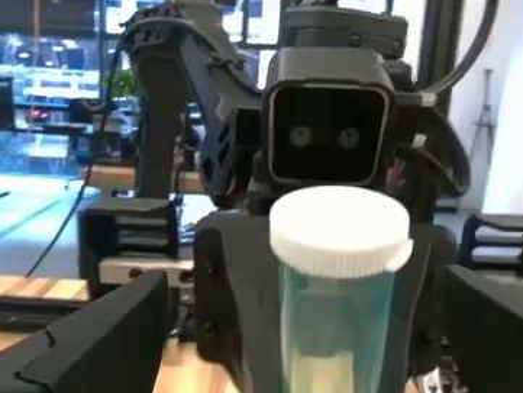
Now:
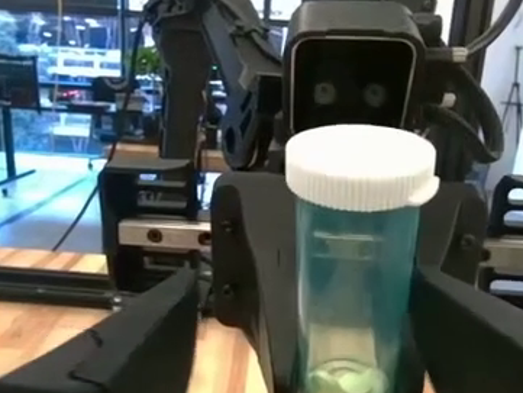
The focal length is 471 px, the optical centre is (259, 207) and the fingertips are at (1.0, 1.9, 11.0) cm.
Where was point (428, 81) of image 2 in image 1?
[399, 124]
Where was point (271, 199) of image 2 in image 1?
[252, 240]
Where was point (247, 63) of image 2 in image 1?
[223, 94]
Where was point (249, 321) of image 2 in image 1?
[231, 358]
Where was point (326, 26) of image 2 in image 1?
[304, 75]
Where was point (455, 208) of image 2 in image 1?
[427, 249]
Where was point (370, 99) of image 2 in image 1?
[344, 141]
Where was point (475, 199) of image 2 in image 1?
[445, 241]
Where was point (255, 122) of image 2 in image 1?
[233, 153]
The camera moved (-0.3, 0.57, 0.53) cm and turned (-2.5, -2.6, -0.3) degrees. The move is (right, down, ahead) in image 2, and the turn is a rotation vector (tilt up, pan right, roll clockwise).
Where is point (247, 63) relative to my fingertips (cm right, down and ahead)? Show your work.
Match in image 1: (223, 94)
Lens distortion: small
With the camera's turn undone = (223, 94) rotated by (2.5, 2.6, 0.3) degrees = (245, 72)
Parallax in y = 72 - 63 = 9 px, too small to triangulate
Depth ≈ 34.7 cm
Right of the camera = (x - centre x) · depth / focal length = (247 - 259) · 34.7 / 471 = -0.9 cm
Down from the camera = (y - centre y) · depth / focal length = (63 - 207) · 34.7 / 471 = -10.6 cm
From the fingertips = (right, down, depth) - fingertips = (-0.9, -10.6, 34.7) - (1.0, 1.9, 11.0) = (-1.9, -12.5, 23.7) cm
Is that point where the fingertips would close? no
